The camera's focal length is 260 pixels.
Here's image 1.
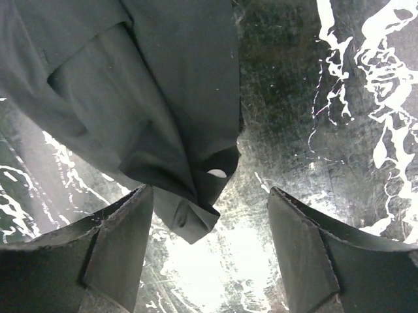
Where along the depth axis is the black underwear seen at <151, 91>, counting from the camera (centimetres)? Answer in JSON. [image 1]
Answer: {"estimate_cm": 14.8}
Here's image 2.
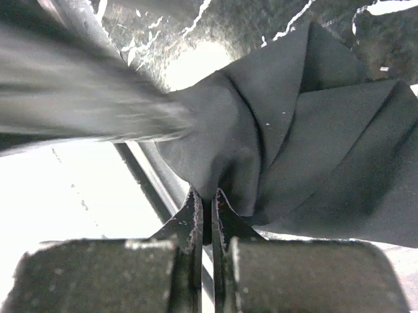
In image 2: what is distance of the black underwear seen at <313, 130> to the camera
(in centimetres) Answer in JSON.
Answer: {"estimate_cm": 11.9}
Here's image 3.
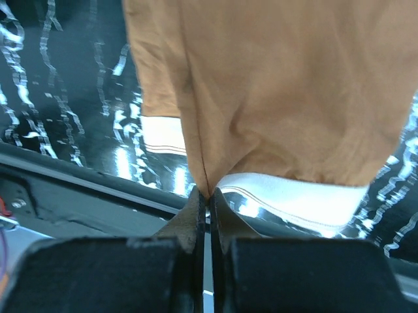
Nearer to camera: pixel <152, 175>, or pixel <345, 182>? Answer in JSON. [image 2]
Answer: {"estimate": "pixel <345, 182>"}
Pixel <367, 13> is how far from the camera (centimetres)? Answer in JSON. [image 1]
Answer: {"estimate_cm": 11.4}
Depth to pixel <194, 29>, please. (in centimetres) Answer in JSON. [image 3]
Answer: {"estimate_cm": 16.7}
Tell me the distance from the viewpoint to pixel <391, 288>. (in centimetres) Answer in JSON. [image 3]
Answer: {"estimate_cm": 3.1}
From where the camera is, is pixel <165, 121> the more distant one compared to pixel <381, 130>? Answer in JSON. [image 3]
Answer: {"estimate": true}
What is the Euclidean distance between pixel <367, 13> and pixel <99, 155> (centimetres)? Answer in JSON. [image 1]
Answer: {"estimate_cm": 17.5}
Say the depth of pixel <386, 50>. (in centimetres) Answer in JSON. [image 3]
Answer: {"estimate_cm": 15.0}
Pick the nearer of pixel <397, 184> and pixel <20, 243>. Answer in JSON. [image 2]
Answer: {"estimate": "pixel <397, 184>"}
